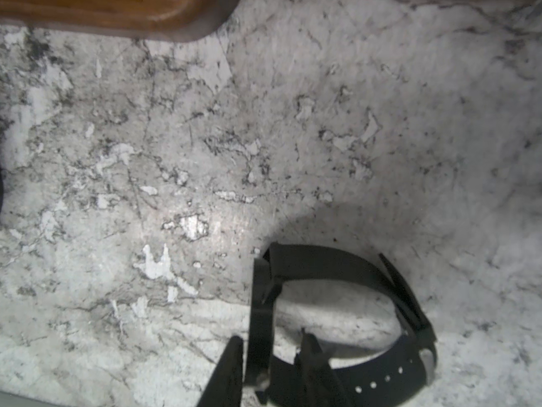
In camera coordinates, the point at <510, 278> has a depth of 10.7 cm.
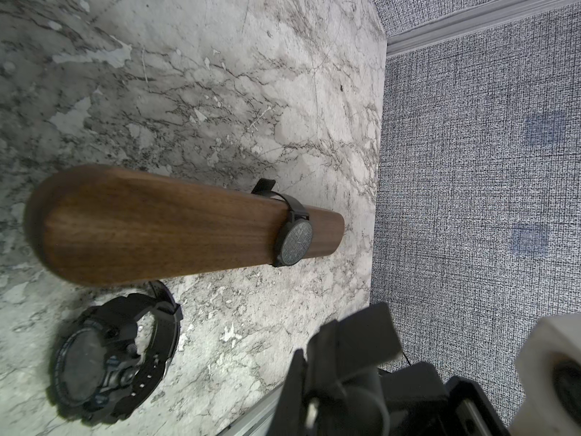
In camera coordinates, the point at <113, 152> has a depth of 17.3 cm.
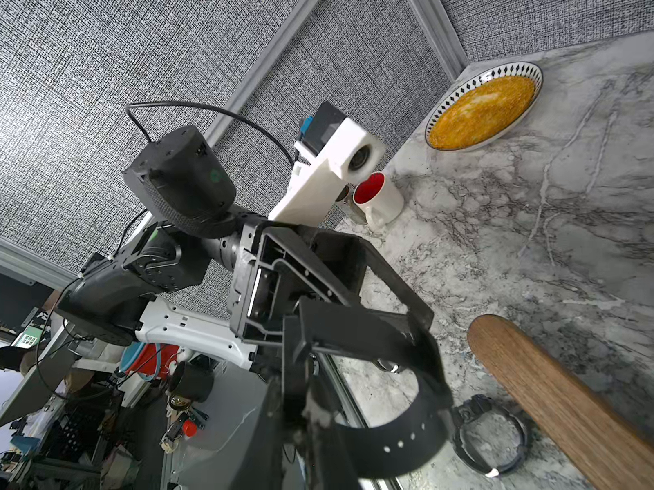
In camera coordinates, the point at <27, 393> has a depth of 68.1 cm.
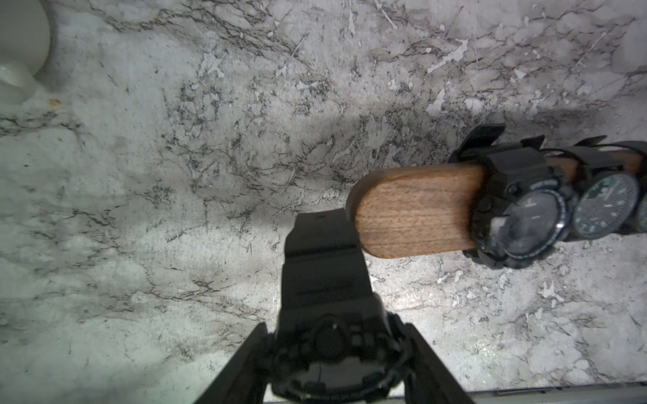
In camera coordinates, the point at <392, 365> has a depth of 7.3 cm.
